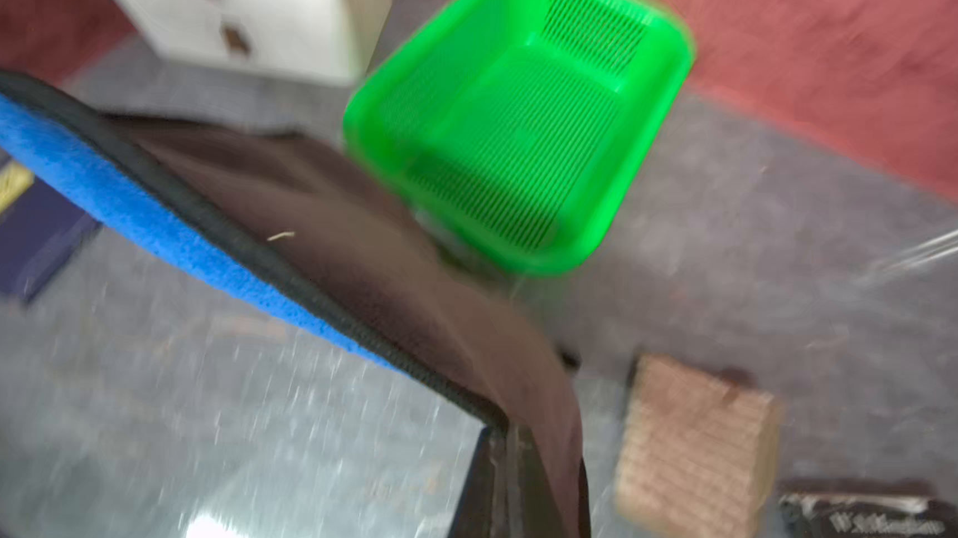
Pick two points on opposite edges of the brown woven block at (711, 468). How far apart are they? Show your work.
Physical size ≈ 13.4 cm
Endpoints: (624, 437), (770, 490)
Size in the image = √((770 − 624)² + (490 − 437)²) = 155 px
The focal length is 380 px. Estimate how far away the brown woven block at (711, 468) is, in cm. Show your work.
Depth = focal length × physical size ÷ size in the image = 380 × 13.4 ÷ 155 = 32.9 cm
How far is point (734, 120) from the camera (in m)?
0.538
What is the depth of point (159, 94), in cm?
45.8
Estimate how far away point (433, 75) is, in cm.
44.8
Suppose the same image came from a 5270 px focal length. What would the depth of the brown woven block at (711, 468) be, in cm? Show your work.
Depth = focal length × physical size ÷ size in the image = 5270 × 13.4 ÷ 155 = 455.6 cm
